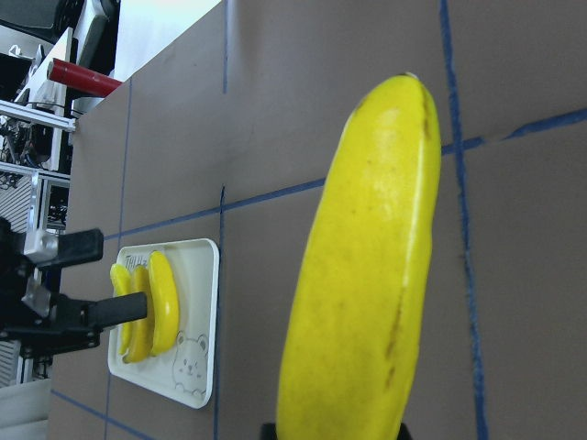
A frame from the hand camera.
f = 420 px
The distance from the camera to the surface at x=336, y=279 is 12.4 centimeters.
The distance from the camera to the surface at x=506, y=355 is 36.4 centimeters.
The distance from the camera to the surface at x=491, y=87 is 40.6 centimeters.
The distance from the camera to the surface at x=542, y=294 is 35.1 centimeters.
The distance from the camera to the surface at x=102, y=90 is 124.7 centimeters.
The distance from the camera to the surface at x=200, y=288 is 71.2 centimeters.
